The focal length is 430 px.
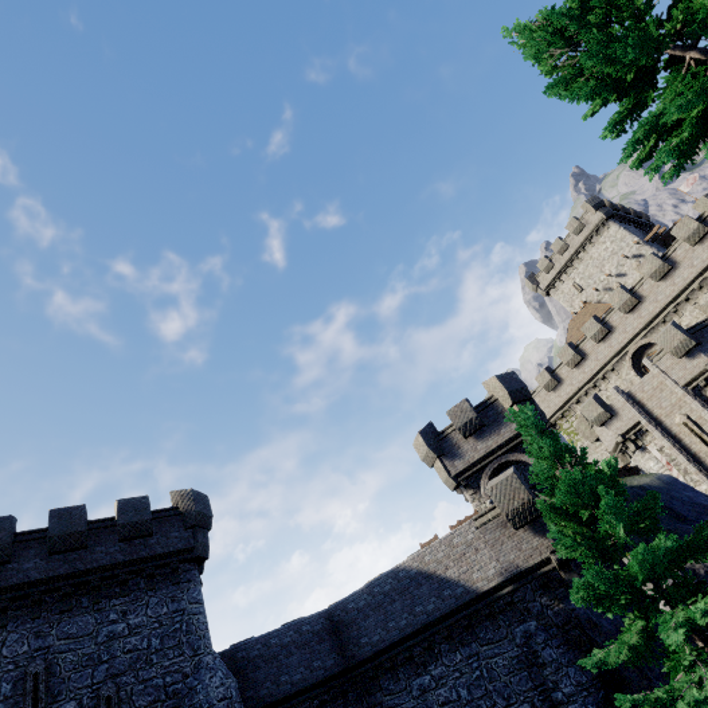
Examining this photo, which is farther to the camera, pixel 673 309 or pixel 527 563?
pixel 673 309

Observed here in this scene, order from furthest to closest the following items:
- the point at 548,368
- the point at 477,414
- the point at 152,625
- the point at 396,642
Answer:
the point at 548,368
the point at 477,414
the point at 396,642
the point at 152,625

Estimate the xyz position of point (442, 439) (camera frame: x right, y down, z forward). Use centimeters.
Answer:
(498, 502, 2458)

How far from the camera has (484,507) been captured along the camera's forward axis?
22437 millimetres

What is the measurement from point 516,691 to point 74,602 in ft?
56.0

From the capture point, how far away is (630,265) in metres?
47.3

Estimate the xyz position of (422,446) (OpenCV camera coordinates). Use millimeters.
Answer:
(3880, 5459, 24767)

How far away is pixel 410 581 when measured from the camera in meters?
18.3

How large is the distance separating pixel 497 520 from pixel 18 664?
18380 millimetres

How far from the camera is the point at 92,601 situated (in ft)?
51.6

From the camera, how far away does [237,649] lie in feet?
58.9

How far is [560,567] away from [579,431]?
22.6 meters

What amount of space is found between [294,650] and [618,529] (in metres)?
14.8

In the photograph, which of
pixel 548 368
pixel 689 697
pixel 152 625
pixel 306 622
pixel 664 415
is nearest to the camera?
pixel 689 697

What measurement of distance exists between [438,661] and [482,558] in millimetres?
4650

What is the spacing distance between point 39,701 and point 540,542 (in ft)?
60.7

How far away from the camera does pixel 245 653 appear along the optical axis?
1789cm

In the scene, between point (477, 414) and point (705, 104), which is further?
point (477, 414)

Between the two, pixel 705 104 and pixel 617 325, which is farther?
pixel 617 325

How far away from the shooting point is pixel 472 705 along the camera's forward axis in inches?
622

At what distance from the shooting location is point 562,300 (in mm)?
53300

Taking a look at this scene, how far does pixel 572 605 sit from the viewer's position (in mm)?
15174

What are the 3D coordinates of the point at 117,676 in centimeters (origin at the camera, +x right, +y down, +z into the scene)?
(-861, 1175, 1436)
